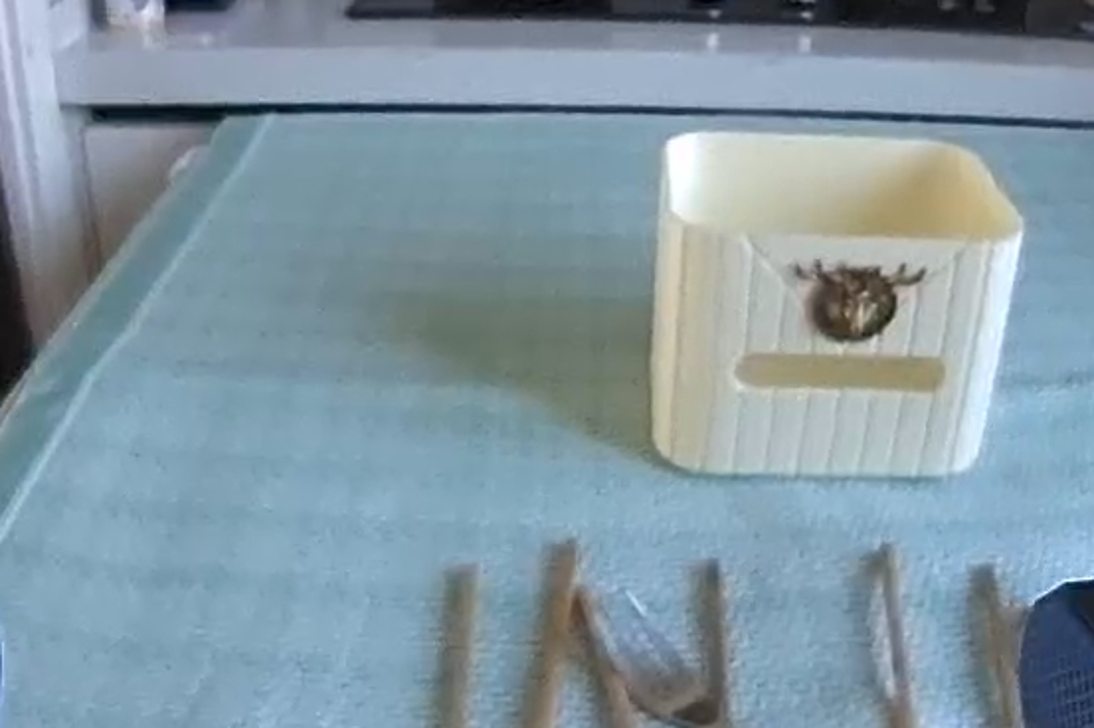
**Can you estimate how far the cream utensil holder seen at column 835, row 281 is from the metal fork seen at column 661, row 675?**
182 millimetres.

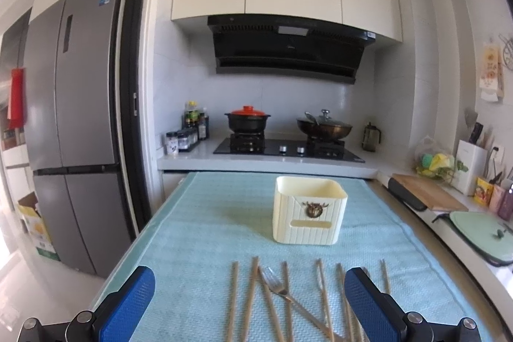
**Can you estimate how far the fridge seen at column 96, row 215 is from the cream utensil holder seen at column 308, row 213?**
1113 millimetres.

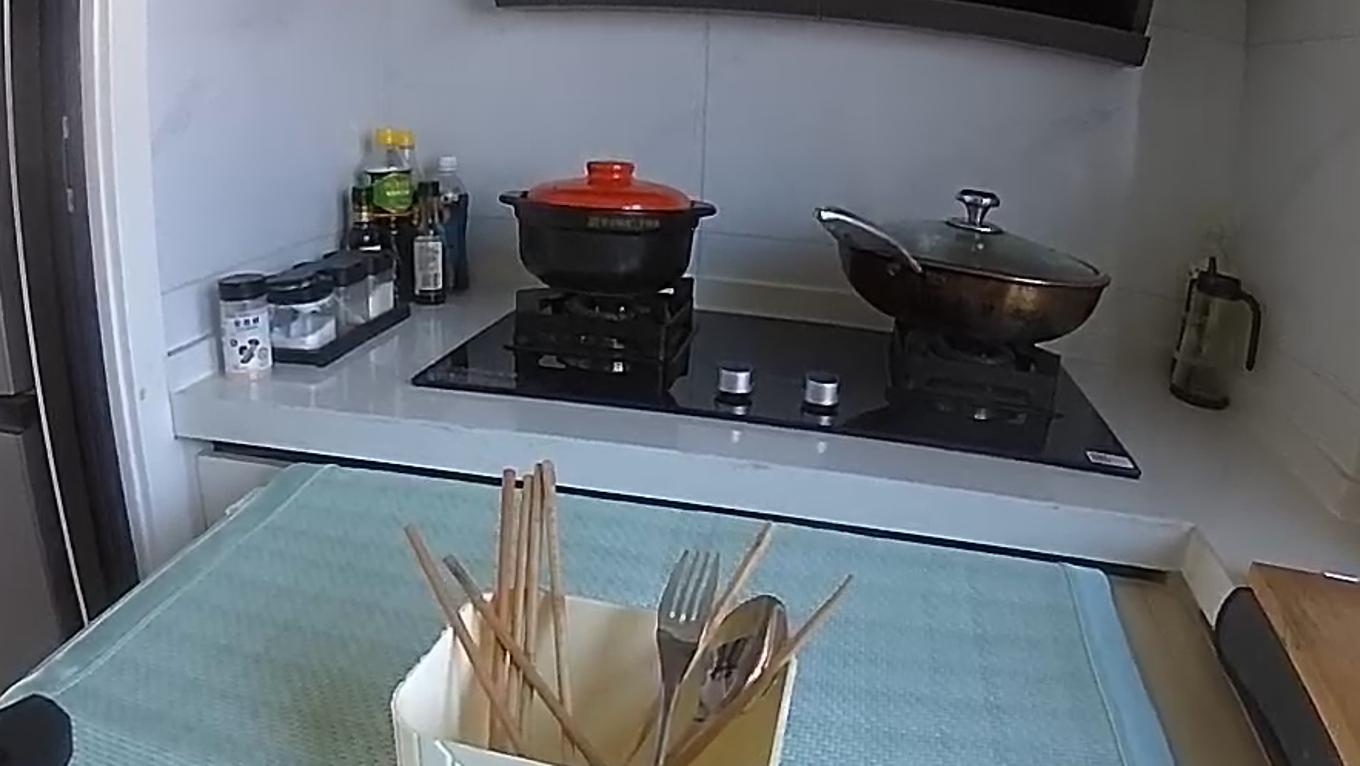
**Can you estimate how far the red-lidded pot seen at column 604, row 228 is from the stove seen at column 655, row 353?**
151 millimetres.

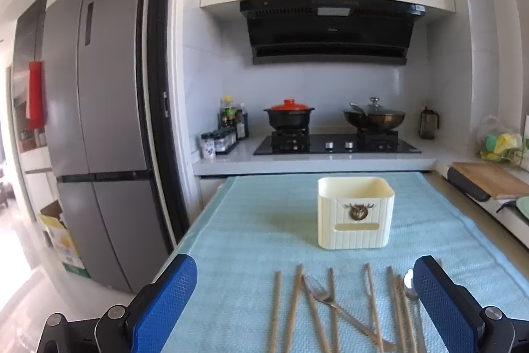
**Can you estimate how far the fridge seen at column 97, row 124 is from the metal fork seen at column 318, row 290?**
1166 millimetres.

